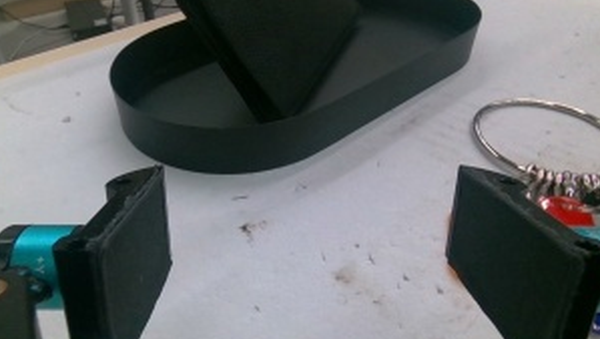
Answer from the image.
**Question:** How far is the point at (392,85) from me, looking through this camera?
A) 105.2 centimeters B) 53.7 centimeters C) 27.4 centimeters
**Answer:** C

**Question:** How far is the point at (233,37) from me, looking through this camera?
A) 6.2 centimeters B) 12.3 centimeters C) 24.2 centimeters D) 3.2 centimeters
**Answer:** C

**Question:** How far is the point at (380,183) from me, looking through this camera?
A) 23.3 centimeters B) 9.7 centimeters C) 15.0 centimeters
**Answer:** A

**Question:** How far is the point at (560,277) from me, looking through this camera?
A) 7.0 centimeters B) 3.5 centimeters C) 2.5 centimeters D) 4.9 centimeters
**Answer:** A

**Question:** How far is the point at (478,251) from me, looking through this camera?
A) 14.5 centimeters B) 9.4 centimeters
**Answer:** B

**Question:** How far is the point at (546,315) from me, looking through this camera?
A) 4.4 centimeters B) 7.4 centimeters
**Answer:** B

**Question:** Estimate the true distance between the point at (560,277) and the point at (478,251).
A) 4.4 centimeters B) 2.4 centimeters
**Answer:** B

